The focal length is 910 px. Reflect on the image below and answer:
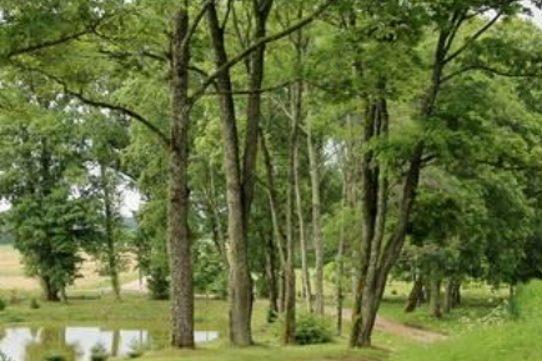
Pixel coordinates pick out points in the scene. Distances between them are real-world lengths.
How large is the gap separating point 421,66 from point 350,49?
188 cm

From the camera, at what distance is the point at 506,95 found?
30.3 metres

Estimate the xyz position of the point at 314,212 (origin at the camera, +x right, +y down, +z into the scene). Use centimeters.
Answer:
(158, 121, 3393)

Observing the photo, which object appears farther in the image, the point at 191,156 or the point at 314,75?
the point at 191,156

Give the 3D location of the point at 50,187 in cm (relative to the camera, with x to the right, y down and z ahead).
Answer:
(-1369, 47, 5616)

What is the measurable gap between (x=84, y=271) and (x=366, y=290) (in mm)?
39516

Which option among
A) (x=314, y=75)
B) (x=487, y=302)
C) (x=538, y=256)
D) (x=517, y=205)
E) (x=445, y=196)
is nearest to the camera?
(x=314, y=75)

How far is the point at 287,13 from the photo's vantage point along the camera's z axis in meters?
27.7

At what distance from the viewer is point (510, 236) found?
35165 mm

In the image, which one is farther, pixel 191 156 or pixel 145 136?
pixel 191 156

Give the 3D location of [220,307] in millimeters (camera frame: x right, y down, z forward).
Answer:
(-3027, 7593, 54213)

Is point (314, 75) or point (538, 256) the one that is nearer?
point (314, 75)

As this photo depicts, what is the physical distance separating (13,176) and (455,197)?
1358 inches

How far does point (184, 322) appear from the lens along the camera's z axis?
21.7m

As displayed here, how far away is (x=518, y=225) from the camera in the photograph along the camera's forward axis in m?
35.1

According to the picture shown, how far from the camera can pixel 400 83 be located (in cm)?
2295

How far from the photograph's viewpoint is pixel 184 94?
72.3 feet

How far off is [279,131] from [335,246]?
11.4 m

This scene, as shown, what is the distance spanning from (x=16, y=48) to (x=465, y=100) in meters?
13.6

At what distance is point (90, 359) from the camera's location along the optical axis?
28729 mm

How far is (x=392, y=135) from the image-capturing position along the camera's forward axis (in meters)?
22.8

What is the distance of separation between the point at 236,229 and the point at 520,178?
54.7ft

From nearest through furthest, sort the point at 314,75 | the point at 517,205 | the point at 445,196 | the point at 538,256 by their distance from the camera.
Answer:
the point at 314,75
the point at 445,196
the point at 517,205
the point at 538,256
